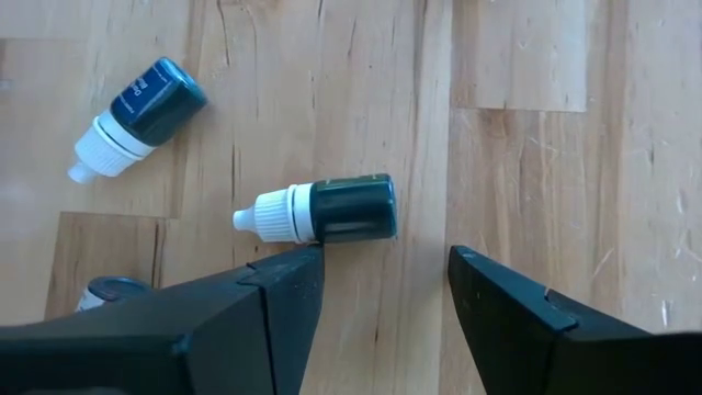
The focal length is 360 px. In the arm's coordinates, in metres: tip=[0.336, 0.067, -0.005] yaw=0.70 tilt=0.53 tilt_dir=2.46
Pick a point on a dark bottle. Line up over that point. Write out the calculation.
Dark bottle: pixel (324, 211)
Where the gripper would land: (393, 258)
Error right in the picture: about -0.020 m
Error up in the picture: about 0.014 m
Picture right, in the arm's axes = (cos(yaw), sin(yaw)) = (cos(0.70), sin(0.70)) = (0.765, 0.644)
Picture up, in the arm's axes = (-sin(yaw), cos(yaw)) = (-0.644, 0.765)
Move = error right * picture right + error up * picture up = -0.020 * (0.765, 0.644) + 0.014 * (-0.644, 0.765) = (-0.024, -0.002) m
Target = tip + move = (0.336, 0.067) + (-0.024, -0.002) = (0.312, 0.065) m
Distance to move = sqrt((-0.024)^2 + (-0.002)^2) = 0.024 m
Already lined up (within 0.02 m)? 0.024 >= 0.02, so no
